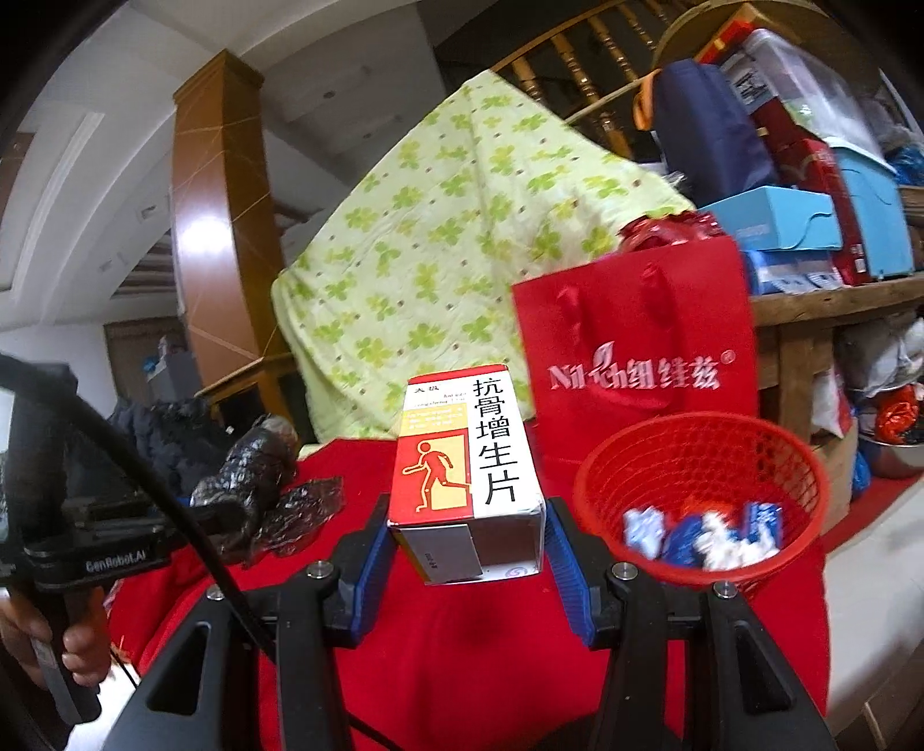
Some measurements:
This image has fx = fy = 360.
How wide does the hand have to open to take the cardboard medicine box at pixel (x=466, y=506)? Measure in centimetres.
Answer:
~4.5 cm
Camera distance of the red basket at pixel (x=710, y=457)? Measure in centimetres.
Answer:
~33.6 cm
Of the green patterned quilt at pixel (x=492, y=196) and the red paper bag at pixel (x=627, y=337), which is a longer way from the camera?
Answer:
the green patterned quilt
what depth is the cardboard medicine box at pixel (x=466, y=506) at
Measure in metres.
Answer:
~0.100 m
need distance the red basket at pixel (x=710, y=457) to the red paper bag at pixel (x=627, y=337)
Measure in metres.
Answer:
~0.182 m
